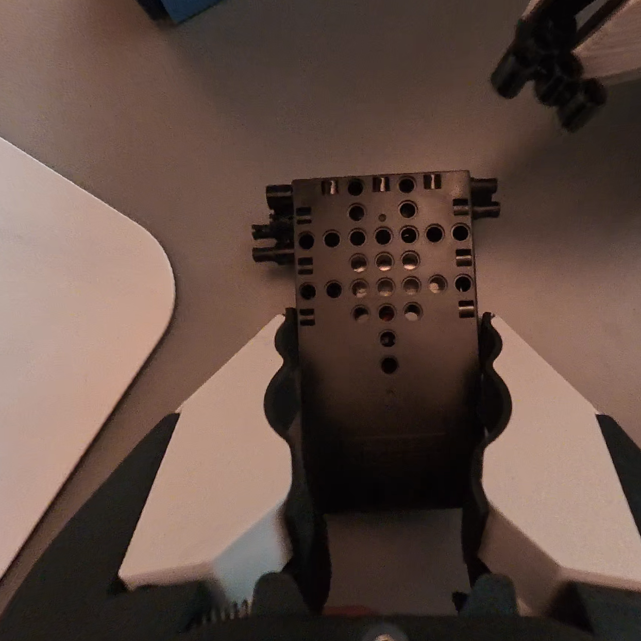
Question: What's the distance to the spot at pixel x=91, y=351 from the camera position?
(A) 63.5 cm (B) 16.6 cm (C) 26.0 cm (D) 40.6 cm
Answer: (B) 16.6 cm

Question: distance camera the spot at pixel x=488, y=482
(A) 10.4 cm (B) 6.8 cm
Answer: (B) 6.8 cm

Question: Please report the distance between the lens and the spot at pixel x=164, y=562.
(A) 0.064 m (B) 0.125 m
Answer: (A) 0.064 m

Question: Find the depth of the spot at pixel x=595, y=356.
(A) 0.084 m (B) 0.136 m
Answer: (B) 0.136 m

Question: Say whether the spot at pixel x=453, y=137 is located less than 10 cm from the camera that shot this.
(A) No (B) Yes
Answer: (A) No

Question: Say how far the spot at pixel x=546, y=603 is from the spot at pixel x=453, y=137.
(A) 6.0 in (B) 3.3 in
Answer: (A) 6.0 in

